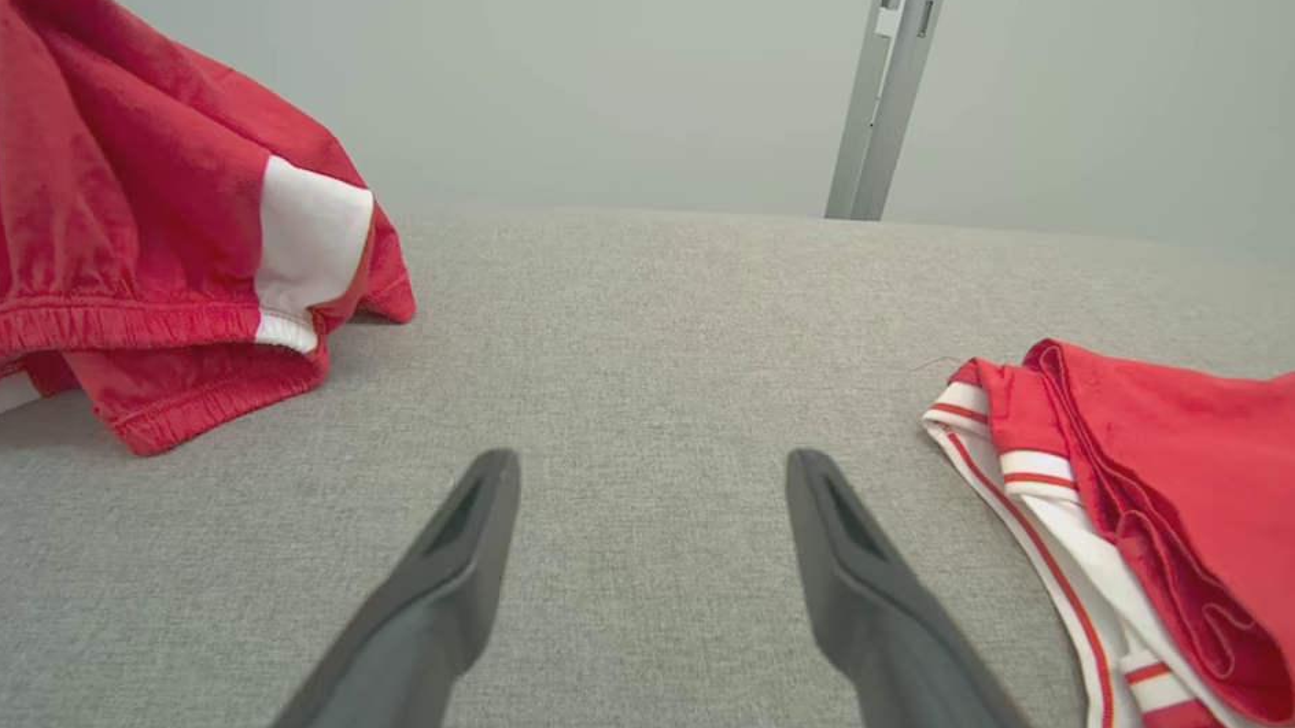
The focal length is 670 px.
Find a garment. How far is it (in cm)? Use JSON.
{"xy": [152, 240], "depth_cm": 23.6}
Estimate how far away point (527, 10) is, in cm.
67.1
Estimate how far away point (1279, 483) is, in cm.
22.3
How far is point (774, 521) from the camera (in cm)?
24.0
